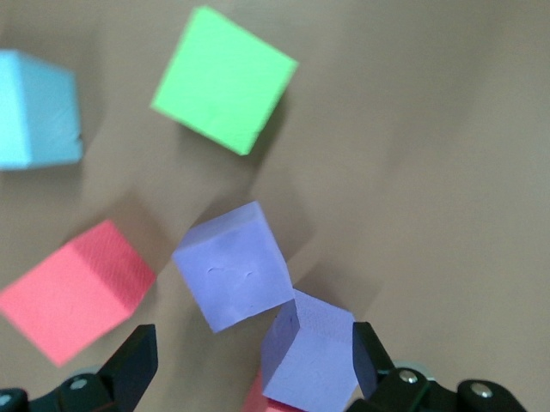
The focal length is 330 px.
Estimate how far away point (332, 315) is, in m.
0.267
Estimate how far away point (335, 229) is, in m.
0.272
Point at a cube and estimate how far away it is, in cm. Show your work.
Location: (224, 81)
Edges: (174, 54), (273, 107)
Span in the image = √((273 − 174)² + (107 − 54)²) = 112 px
True span ≈ 6.1 cm
Distance from the camera = focal length × true span ÷ span in the image = 330 × 6.1 ÷ 112 = 18.0 cm
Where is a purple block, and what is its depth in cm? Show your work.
Location: (229, 262)
Edges: (189, 286), (278, 247)
Span in the image = √((278 − 189)² + (286 − 247)²) = 97 px
True span ≈ 6.0 cm
Distance from the camera = focal length × true span ÷ span in the image = 330 × 6.0 ÷ 97 = 20.4 cm
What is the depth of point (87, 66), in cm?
23.4
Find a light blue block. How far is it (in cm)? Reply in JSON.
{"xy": [39, 100], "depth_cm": 19.7}
